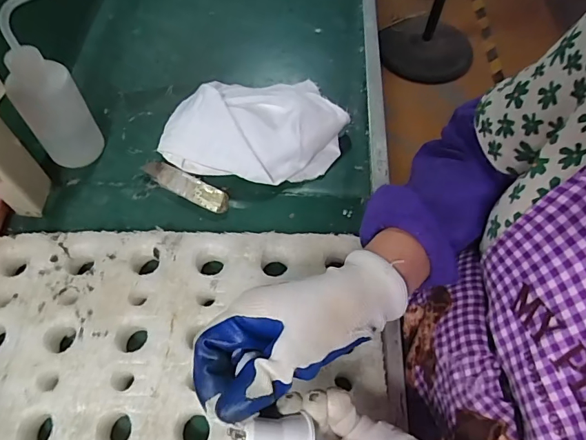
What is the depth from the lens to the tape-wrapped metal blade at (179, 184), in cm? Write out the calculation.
Edges: (144, 164), (228, 207)
Real size across the view ~ 10.6 cm
Apparent size = sqrt((228 - 144)**2 + (207 - 164)**2) = 94 px
Focal length ~ 420 px
Depth = focal length * real size / apparent size = 420 * 10.6 / 94 = 47.4 cm
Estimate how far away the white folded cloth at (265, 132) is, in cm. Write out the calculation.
Edges: (165, 126), (348, 123)
Real size across the view ~ 21.5 cm
Apparent size = sqrt((348 - 165)**2 + (126 - 123)**2) = 183 px
Depth = focal length * real size / apparent size = 420 * 21.5 / 183 = 49.3 cm
